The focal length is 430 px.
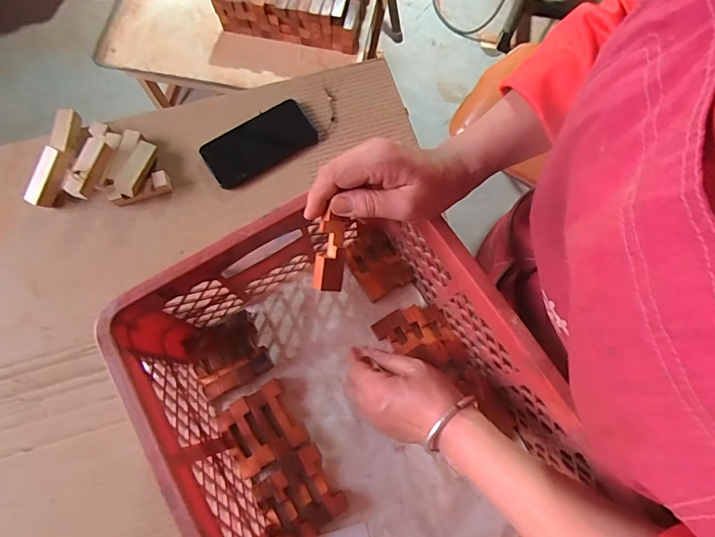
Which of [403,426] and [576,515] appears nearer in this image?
[576,515]

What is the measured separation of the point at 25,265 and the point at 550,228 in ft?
2.10

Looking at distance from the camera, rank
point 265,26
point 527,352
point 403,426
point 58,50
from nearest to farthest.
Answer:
point 527,352 → point 403,426 → point 265,26 → point 58,50

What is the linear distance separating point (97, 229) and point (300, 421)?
1.249 ft

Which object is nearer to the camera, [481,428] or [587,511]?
[587,511]

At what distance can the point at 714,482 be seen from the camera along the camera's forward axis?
6.96 inches

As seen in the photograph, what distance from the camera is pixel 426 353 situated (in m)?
0.53

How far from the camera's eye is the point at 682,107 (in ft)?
0.64

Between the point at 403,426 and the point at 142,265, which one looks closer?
the point at 403,426

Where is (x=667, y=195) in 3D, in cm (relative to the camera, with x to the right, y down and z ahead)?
(12.7, -3.0, 17.7)

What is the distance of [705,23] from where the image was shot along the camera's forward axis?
192 mm

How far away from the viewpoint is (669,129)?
198 millimetres

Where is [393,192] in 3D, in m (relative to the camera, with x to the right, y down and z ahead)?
(0.029, -0.063, 0.355)

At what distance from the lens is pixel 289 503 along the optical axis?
0.48 m

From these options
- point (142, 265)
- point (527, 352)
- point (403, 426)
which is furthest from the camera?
point (142, 265)

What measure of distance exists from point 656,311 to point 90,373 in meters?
0.59

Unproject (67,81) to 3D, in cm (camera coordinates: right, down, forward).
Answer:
(-112.0, -72.1, 165.7)

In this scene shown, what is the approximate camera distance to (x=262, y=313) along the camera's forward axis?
0.56 metres

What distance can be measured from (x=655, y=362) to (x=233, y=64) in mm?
970

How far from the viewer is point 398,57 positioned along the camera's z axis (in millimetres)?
1661

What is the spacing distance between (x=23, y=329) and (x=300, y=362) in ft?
1.18

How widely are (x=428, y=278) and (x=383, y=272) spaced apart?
0.07 m

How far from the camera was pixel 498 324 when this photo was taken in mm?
395
